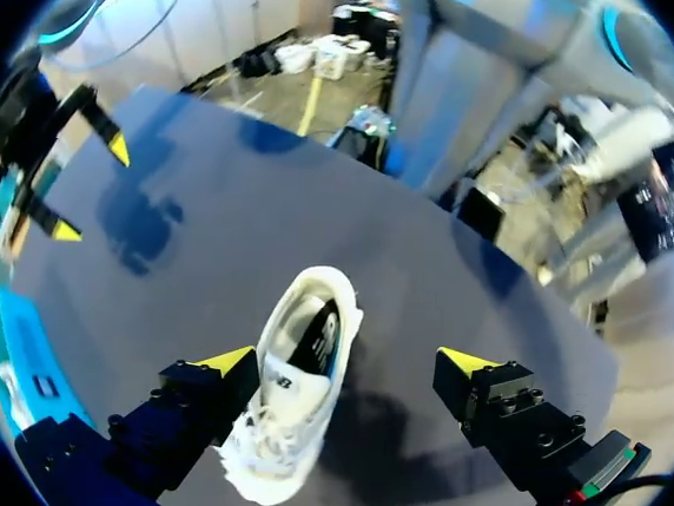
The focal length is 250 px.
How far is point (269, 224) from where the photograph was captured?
0.334m

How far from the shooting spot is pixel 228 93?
5.085ft

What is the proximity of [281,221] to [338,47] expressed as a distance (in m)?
2.013

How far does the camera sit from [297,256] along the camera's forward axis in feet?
1.053

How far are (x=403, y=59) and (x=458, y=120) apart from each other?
222 millimetres

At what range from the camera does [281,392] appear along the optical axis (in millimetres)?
181

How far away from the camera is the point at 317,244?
0.329 m

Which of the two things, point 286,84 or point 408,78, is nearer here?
point 408,78

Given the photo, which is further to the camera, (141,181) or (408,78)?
(408,78)

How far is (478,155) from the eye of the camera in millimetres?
582

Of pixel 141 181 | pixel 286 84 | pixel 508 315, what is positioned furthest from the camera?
pixel 286 84

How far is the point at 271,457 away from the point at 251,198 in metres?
0.328

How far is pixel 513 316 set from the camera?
0.310 m

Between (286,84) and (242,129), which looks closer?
(242,129)

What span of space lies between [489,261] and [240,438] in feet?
1.334

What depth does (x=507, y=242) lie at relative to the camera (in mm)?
1262

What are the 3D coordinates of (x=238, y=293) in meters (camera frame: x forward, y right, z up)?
(0.297, -0.125, -0.050)

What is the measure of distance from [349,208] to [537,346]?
39.0 cm

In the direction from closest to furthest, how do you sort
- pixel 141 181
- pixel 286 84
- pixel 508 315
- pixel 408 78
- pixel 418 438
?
pixel 418 438, pixel 508 315, pixel 141 181, pixel 408 78, pixel 286 84

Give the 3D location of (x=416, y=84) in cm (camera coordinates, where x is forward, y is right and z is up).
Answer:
(50.2, 19.5, 42.8)

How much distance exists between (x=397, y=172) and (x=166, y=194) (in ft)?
2.185

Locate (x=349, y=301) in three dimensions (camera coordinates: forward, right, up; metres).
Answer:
(0.198, 0.010, -0.039)

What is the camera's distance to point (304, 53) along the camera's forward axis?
5.374ft
